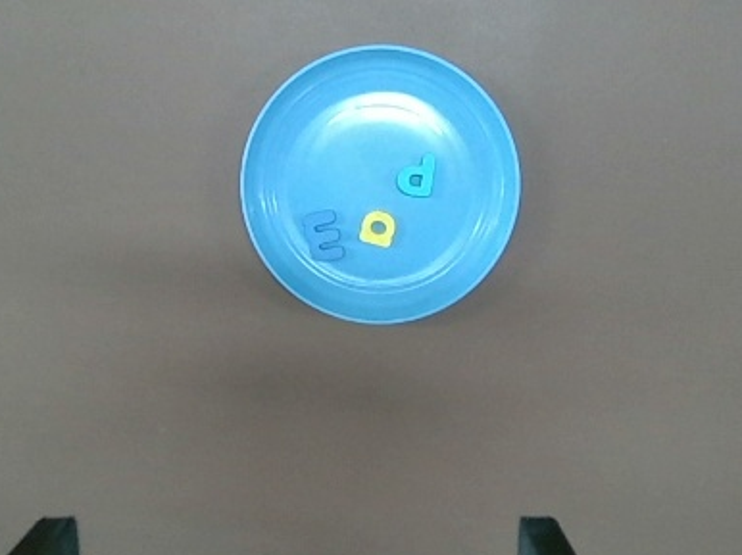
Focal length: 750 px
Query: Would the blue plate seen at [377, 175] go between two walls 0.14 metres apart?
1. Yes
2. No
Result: 2
